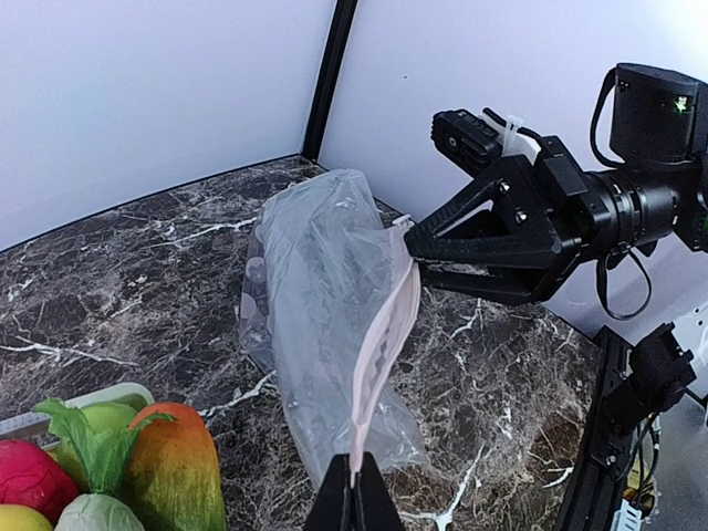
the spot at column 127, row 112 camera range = 466 millimetres
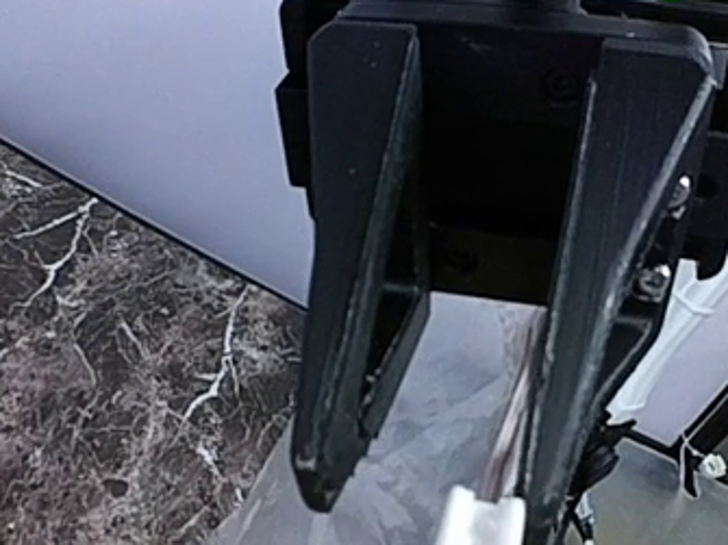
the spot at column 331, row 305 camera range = 106 millimetres
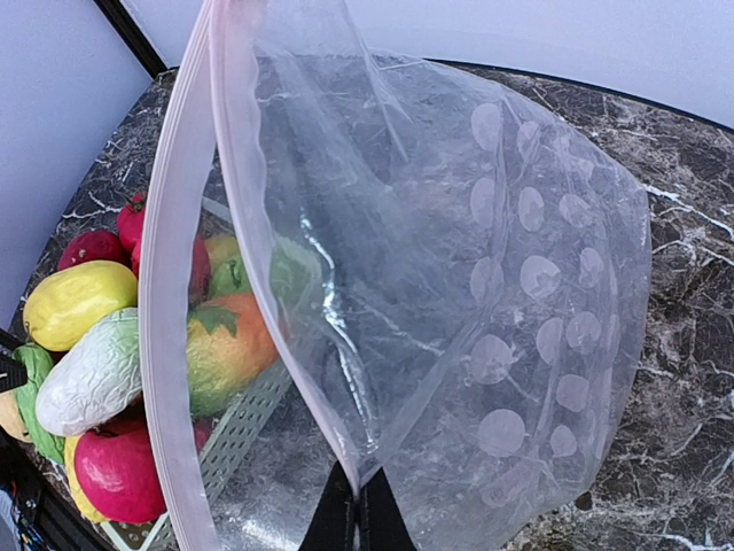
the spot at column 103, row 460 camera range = 192 millimetres
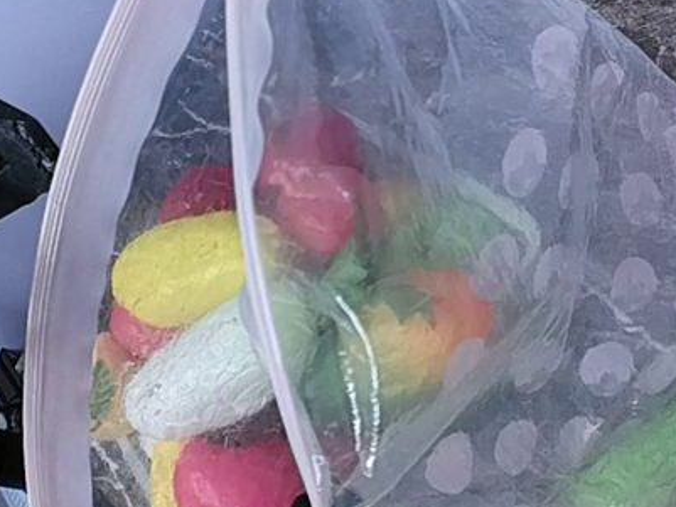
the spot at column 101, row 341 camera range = 81 millimetres
